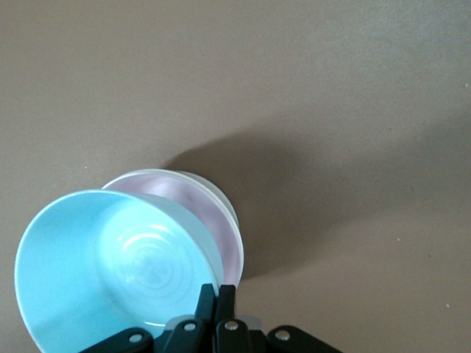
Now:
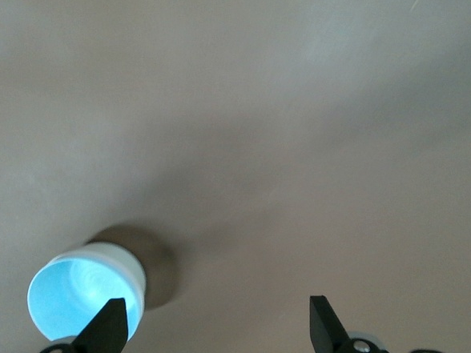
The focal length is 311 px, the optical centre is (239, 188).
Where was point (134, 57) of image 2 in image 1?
out of view
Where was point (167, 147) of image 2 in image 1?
[292, 21]
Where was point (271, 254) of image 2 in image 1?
[446, 211]
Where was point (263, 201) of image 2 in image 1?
[445, 114]
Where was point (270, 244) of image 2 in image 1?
[446, 192]
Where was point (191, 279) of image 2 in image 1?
[305, 246]
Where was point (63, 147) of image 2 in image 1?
[133, 28]
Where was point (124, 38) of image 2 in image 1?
out of view
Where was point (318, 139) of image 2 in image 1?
out of view
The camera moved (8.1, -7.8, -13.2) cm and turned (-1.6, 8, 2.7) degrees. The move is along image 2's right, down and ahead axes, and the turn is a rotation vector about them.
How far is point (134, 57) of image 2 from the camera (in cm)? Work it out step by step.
Same point in image 1: out of view, so can't triangulate
Estimated depth ≈ 31.8 cm
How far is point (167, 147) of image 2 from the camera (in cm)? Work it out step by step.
Same point in image 1: (292, 21)
Lens distortion: small
With the camera's turn undone = (292, 21) rotated by (1.6, -8, -2.7) degrees = (240, 10)
Parallax in y = 10 - 147 = -137 px
Pixels from centre = 10 - 188 = -178 px
Depth = (focal length * move down - pixels from centre * move ahead) / parallax = (311 * (-7.8) - (-178) * (-13.2)) / (-137) = (-2425.8 - 2349.6) / (-137) = -4775.4 / (-137) = 34.9 cm
